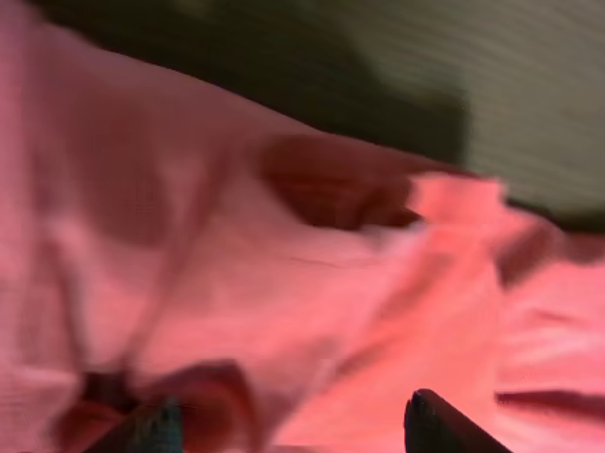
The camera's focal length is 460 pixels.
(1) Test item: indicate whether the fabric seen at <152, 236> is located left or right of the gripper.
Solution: Left.
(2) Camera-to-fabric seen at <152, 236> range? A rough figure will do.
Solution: Approximately 13 centimeters.
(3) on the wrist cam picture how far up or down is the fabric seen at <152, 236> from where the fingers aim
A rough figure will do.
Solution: 2 centimeters up.
